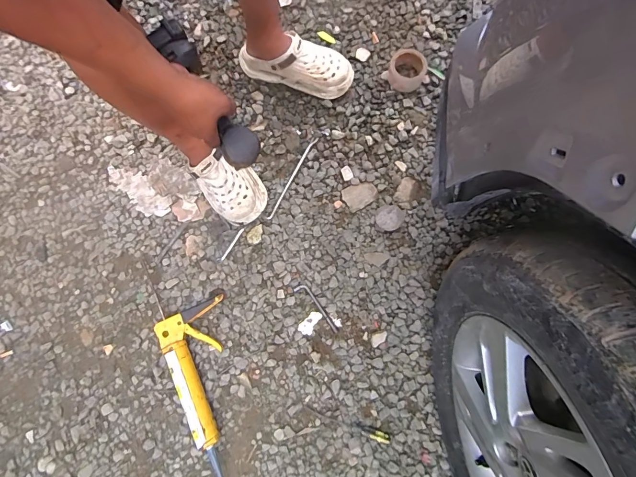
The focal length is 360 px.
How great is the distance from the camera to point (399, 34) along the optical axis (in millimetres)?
976

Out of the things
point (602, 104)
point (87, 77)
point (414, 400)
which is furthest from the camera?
point (414, 400)

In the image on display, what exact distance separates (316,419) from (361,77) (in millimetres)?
865

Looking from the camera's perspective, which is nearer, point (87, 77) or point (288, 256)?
point (87, 77)

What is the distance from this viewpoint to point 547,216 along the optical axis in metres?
0.845

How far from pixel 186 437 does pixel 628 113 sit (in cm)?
93.1

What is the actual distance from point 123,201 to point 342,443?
0.792 metres

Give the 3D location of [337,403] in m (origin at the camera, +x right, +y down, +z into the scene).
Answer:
(0.044, 0.375, 0.816)

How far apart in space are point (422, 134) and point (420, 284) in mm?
388

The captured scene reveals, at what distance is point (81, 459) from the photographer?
0.800 meters

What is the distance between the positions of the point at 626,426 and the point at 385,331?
1.889ft

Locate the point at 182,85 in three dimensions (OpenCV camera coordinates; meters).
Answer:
(-0.175, -0.199, 0.464)

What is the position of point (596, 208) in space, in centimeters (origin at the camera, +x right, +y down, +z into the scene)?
(18.6, -2.0, 23.9)

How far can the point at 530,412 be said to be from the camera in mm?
484

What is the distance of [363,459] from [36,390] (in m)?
0.769

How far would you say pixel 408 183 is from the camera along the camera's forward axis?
905 millimetres

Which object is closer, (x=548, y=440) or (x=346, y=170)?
(x=548, y=440)

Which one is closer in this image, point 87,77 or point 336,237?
point 87,77

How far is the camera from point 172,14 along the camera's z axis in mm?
1024

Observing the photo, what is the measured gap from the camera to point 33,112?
3.200 feet

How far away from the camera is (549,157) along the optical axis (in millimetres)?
294

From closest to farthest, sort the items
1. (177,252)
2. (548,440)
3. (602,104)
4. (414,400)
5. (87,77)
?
(602,104) → (548,440) → (87,77) → (414,400) → (177,252)

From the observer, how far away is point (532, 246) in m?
0.414
